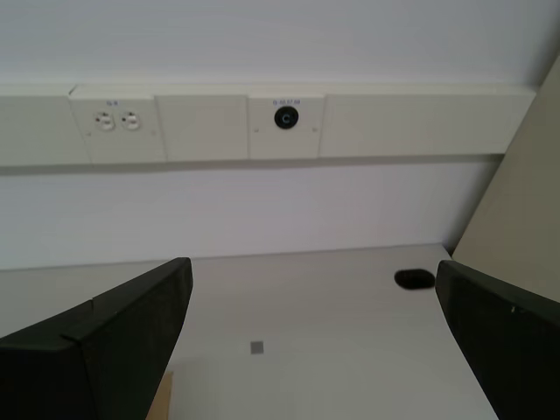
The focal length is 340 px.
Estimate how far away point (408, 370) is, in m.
0.625
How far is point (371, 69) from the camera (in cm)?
58.5
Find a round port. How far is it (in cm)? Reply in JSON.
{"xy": [286, 117], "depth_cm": 57.3}
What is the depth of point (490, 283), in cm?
8.6
